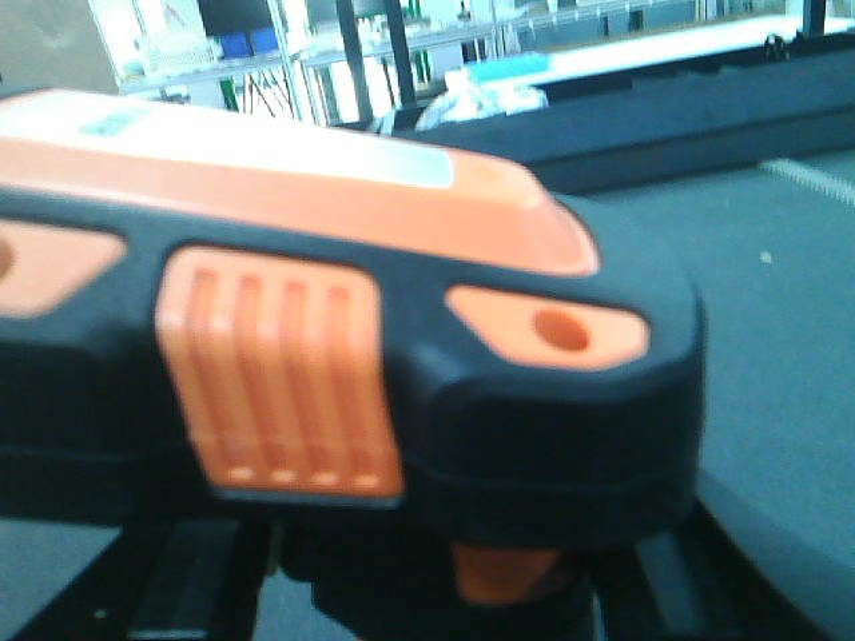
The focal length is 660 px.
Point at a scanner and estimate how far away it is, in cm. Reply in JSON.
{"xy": [309, 362], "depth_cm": 6.0}
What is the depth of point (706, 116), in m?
0.640
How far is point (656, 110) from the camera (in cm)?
63.8
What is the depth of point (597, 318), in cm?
6.6
